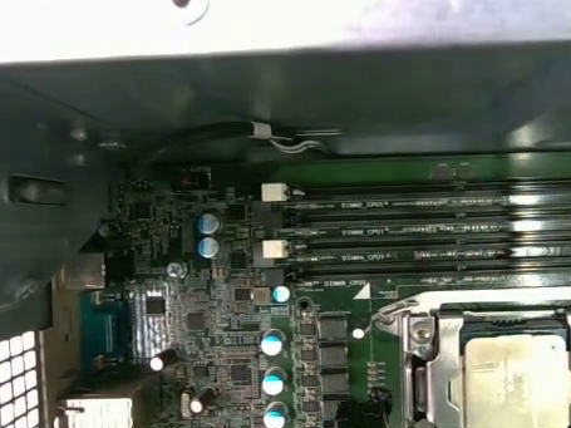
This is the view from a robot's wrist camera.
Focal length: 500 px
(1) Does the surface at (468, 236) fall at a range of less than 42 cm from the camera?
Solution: yes
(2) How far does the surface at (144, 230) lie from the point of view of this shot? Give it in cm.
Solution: 20.4
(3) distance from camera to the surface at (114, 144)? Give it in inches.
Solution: 5.9
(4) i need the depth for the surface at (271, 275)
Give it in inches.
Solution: 7.1
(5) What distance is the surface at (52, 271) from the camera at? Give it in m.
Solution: 0.145
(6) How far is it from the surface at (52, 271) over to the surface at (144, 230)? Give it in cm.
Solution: 6.1
